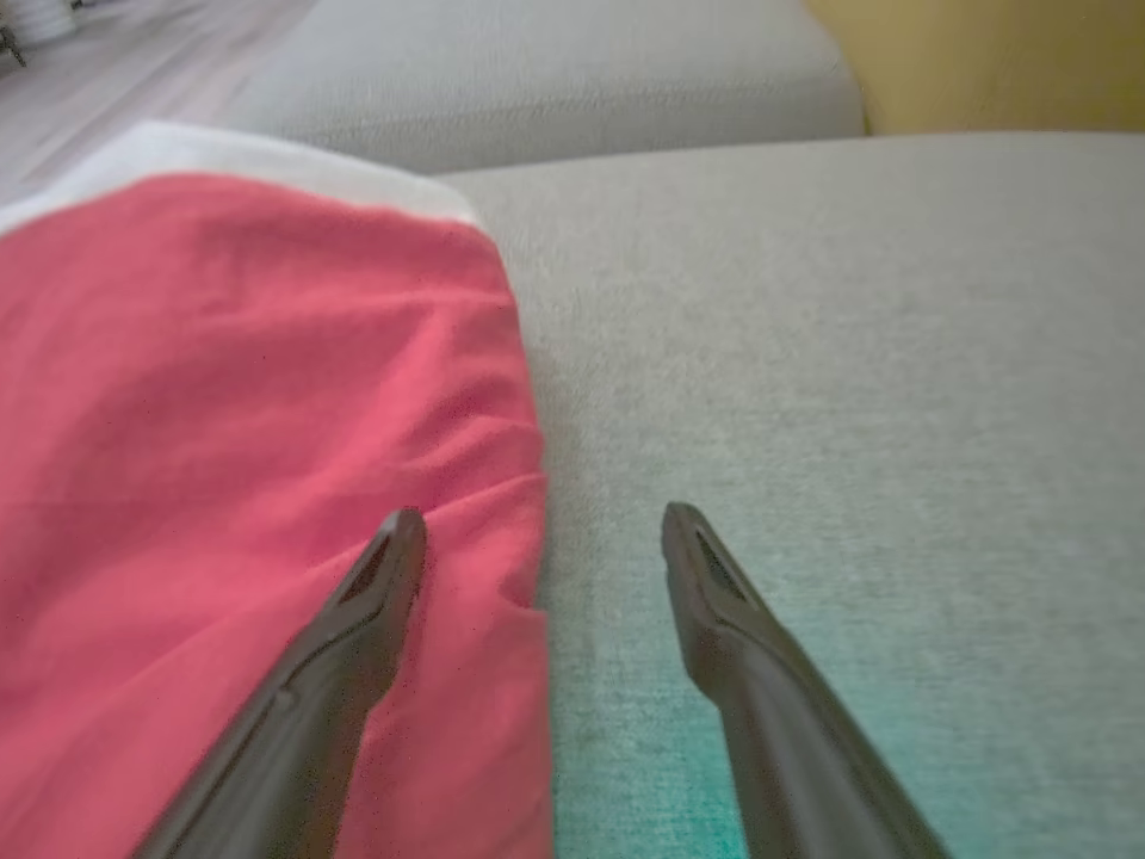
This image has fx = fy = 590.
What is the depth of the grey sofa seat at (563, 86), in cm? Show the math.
True size ~ 50.9 cm
Opposite edges: (247, 86), (855, 86)
Size in the image = 855 - 247 = 608 px
Depth = focal length * true size / size in the image = 590 * 50.9 / 608 = 49.4 cm
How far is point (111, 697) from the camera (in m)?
0.09
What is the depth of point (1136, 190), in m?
0.23
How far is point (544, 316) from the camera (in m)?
0.19
